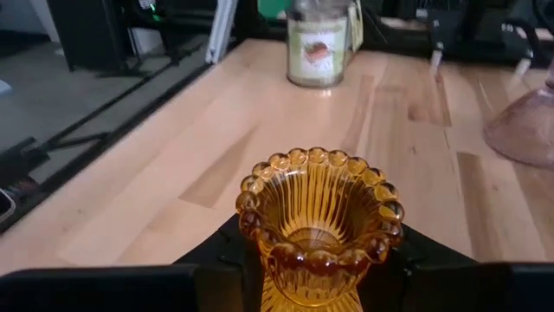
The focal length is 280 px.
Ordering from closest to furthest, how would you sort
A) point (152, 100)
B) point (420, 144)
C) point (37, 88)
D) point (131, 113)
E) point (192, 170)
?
point (192, 170), point (420, 144), point (131, 113), point (152, 100), point (37, 88)

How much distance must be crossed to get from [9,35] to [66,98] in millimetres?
2030

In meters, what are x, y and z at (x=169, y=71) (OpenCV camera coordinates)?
(-1.026, -0.771, 2.542)

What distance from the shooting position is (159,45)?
9.319 feet

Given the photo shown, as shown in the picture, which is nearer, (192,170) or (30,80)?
(192,170)

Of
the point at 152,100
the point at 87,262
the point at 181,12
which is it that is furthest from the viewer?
the point at 181,12

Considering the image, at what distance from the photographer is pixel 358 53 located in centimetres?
44.3

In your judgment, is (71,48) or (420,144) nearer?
(420,144)

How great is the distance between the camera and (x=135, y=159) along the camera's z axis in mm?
262

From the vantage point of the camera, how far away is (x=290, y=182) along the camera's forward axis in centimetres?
8.2

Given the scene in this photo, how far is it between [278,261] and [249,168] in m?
0.190

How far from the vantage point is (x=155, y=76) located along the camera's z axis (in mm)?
2476

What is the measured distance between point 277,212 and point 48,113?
262.7cm

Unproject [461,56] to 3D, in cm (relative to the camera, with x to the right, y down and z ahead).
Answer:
(25.9, -14.3, 40.0)

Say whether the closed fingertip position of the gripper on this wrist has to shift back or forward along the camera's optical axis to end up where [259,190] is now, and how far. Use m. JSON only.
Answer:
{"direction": "back", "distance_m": 0.033}

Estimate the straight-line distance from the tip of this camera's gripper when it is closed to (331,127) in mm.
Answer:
196

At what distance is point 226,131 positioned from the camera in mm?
293

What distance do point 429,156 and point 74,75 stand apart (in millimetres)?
3131

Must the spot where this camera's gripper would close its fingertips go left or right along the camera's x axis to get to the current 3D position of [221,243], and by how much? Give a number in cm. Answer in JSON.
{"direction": "left", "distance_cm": 2.5}

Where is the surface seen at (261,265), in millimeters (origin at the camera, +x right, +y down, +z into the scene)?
(-6, 32, 81)

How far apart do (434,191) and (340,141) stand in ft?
0.307

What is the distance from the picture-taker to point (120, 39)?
2.439 m

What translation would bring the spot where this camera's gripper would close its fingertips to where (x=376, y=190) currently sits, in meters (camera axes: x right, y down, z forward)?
(0.014, -0.010, -0.035)

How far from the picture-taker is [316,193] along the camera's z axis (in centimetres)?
8.5

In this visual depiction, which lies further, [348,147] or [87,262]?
[348,147]

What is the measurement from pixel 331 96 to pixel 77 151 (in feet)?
0.904

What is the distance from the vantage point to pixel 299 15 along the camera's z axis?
1.033ft
